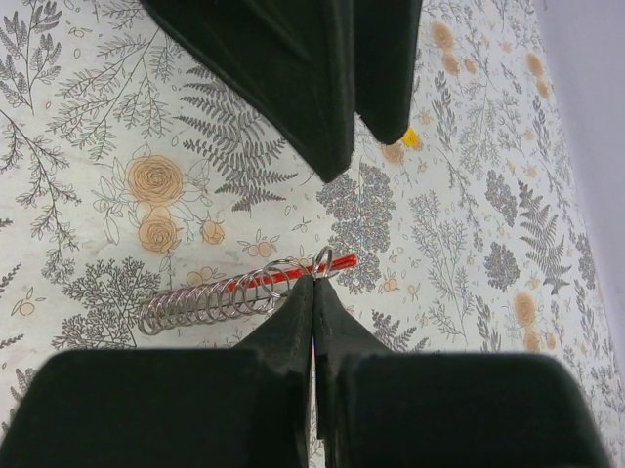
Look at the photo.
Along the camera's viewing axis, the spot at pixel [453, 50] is 489 mm out.
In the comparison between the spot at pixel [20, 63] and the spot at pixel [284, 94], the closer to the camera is the spot at pixel [284, 94].
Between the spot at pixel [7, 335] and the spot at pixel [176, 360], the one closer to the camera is the spot at pixel [176, 360].
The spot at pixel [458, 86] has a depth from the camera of 478 mm.
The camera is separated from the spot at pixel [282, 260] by 312 mm.
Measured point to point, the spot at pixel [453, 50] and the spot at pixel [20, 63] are 461 mm apart.
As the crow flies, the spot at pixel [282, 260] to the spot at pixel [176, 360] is 278 mm.
